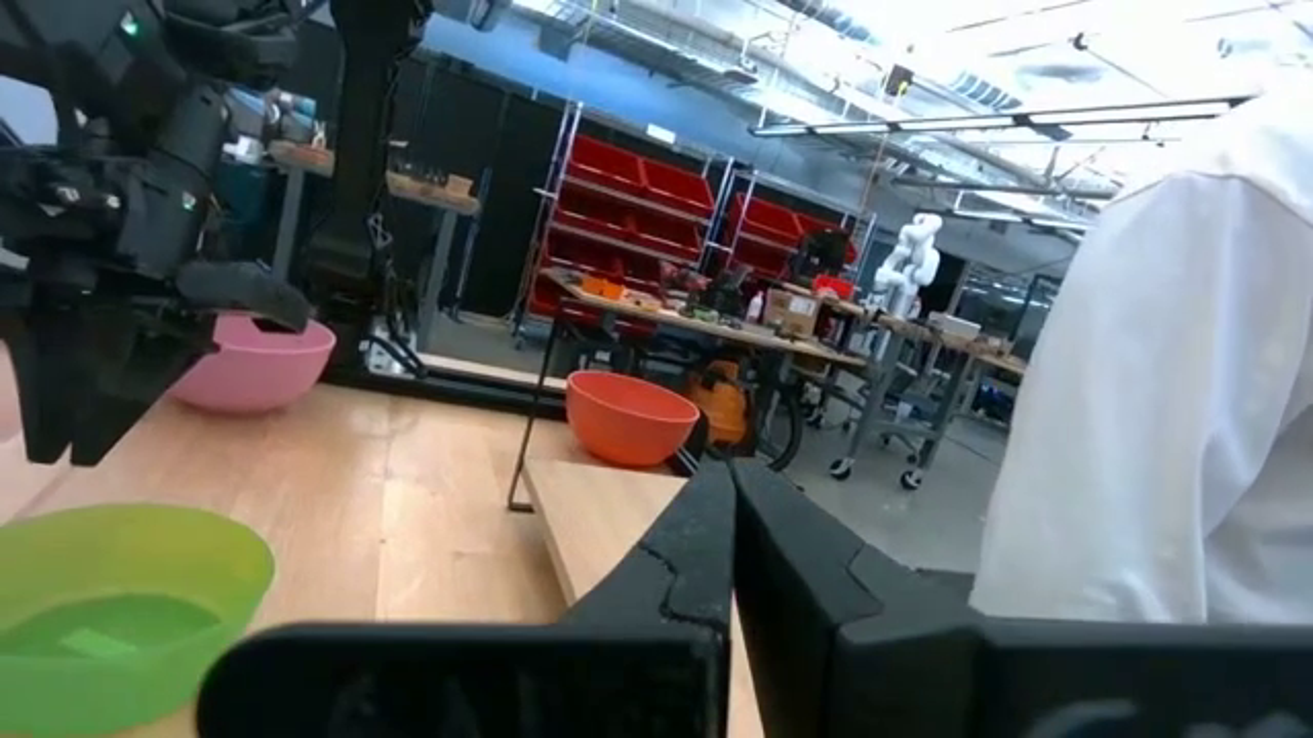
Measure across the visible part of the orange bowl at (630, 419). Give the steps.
Actual size ≈ 12.6 cm
Opposite edges: (567, 407), (685, 436)
Size in the image = √((685 - 567)² + (436 - 407)²) = 122 px
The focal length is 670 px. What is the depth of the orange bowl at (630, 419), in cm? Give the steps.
Depth = focal length × actual size / size in the image = 670 × 12.6 / 122 = 69.2 cm
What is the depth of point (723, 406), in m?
3.436
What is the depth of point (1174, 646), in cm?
3.4
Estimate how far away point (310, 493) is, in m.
0.483
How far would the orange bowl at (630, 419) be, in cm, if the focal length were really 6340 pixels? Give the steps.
Depth = focal length × actual size / size in the image = 6340 × 12.6 / 122 = 654.8 cm
